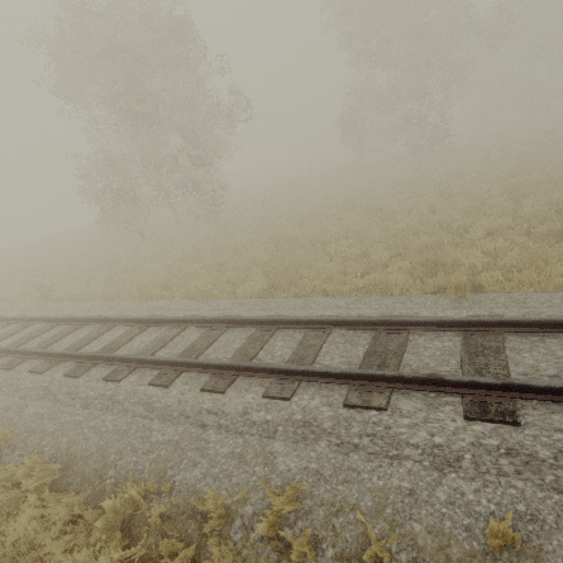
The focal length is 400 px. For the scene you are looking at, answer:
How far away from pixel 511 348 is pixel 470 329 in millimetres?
641

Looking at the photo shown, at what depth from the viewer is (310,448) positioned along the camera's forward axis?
4873 mm

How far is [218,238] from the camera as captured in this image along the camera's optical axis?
58.7 feet

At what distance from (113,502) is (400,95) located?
2923cm

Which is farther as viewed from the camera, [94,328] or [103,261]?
[103,261]

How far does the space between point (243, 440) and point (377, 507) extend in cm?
188

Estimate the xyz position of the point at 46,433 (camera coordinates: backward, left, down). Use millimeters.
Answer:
(-6241, 3674, 2359)

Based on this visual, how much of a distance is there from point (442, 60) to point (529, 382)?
27320 millimetres

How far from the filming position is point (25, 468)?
18.5 ft

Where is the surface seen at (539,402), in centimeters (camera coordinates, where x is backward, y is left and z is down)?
(-464, -286, 135)

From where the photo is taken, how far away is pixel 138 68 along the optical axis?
1853 cm

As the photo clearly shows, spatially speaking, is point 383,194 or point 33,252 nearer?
point 383,194

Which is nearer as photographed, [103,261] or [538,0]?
[103,261]

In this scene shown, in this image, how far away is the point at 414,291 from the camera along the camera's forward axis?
28.8ft

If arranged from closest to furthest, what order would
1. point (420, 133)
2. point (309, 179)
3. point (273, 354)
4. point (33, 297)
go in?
point (273, 354) → point (33, 297) → point (420, 133) → point (309, 179)

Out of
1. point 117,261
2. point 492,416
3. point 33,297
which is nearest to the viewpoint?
point 492,416

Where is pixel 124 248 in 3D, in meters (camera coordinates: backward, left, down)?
(-19.71, 7.78, -1.64)

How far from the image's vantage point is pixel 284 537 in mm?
4058

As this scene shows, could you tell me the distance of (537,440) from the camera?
13.7 feet

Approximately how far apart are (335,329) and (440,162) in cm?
2162
